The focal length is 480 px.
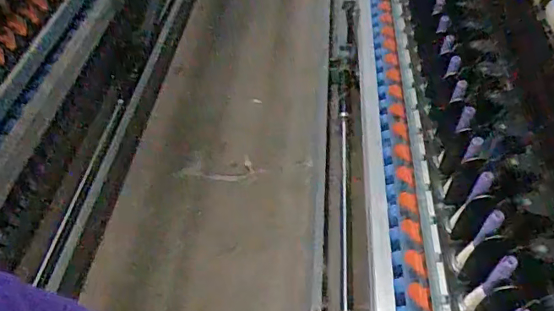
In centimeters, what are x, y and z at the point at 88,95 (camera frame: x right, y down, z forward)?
(-67.2, -21.5, 169.4)

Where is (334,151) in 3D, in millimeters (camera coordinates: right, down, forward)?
(219, -15, 1825)

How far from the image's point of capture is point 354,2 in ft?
6.199

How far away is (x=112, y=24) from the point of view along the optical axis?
175.6 centimetres

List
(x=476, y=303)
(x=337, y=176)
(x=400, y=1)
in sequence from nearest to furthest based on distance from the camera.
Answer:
(x=476, y=303), (x=400, y=1), (x=337, y=176)

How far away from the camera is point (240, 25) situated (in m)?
1.050

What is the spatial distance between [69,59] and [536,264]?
4.990 ft

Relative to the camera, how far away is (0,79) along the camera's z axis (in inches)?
51.42

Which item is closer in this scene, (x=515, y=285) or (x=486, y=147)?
(x=515, y=285)

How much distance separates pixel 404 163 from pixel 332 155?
2.461 feet

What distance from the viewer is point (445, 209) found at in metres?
0.801

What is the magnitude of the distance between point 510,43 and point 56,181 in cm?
134.5

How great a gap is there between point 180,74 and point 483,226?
3.935 ft

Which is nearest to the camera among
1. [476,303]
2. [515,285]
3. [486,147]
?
[515,285]

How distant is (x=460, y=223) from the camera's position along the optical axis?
29.88 inches

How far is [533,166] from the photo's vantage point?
26.25 inches

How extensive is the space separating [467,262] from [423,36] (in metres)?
0.665

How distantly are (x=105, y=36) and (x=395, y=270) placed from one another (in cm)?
130.6

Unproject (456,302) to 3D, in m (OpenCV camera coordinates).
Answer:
(0.271, 0.221, 0.718)

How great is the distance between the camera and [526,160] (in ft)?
2.219

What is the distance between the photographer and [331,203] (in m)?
1.899

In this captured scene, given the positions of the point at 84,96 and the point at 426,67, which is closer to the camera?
the point at 426,67

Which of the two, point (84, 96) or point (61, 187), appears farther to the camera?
point (84, 96)
